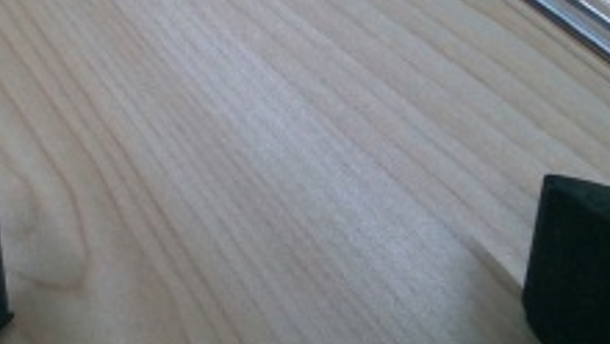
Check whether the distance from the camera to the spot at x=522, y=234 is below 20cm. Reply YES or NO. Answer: YES.
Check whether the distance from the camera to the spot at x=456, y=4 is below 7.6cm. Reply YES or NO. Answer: NO.
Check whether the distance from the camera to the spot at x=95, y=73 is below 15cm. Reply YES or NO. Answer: YES.
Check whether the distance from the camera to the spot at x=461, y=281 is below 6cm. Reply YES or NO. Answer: NO.
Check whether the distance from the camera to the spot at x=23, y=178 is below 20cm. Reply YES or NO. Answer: YES.
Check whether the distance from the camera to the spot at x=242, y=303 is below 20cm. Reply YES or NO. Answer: YES.
